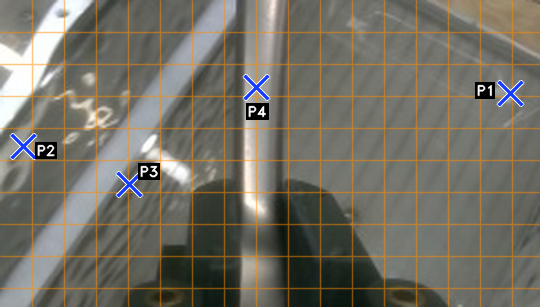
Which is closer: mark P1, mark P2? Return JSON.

{"estimate": "mark P2"}

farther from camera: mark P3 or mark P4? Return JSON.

{"estimate": "mark P3"}

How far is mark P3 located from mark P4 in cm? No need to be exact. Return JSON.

{"estimate_cm": 8}

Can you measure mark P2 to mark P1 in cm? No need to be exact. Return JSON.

{"estimate_cm": 23}

